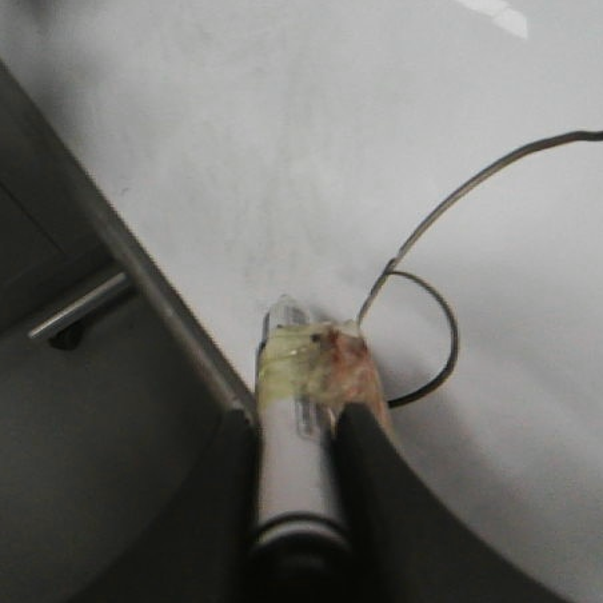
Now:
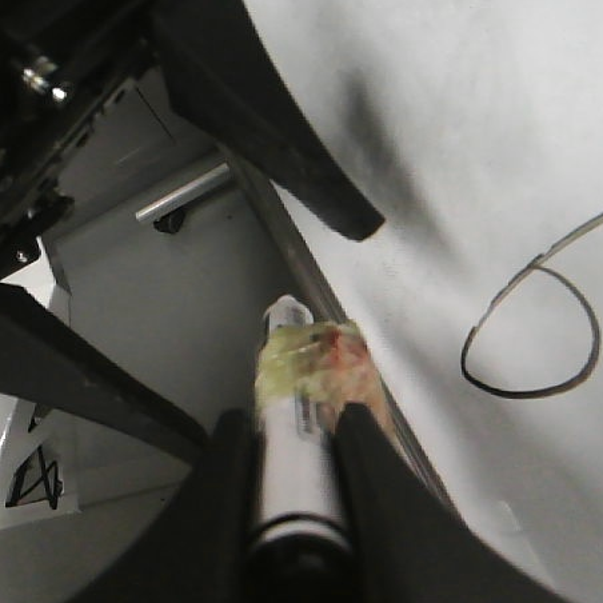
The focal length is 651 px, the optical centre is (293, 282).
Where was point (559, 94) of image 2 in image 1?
[383, 111]
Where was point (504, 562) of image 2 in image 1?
on the gripper
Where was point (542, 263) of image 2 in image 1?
[395, 267]
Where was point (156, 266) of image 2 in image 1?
[55, 386]
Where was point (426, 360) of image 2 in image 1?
hidden
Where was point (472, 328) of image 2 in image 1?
hidden
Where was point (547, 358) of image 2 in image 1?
[414, 357]
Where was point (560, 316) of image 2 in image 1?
[419, 313]
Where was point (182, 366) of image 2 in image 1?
[90, 490]
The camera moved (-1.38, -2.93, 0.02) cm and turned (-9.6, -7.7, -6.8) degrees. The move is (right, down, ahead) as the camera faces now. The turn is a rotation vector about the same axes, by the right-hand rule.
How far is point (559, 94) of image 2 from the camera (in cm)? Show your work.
In image 1: (383, 111)
Lens distortion: small
Corrected for the turn = (383, 111) rotated by (9.6, 7.7, 6.8) degrees = (512, -1)
Parallax in y = -1 − 94 = -95 px
Pixels from centre = -1 − 282 = -283 px
Depth = (focal length × move down − pixels from centre × move ahead) ÷ parallax = (651 × (-2.93) − (-283) × 0.02) ÷ (-95) = (-1907.43 − (-5.66)) ÷ (-95) = -1901.77 ÷ (-95) = 20.0 cm
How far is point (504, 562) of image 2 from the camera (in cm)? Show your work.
In image 1: it moves with the camera, so can't triangulate
Depth by eye ≈ 7.0 cm
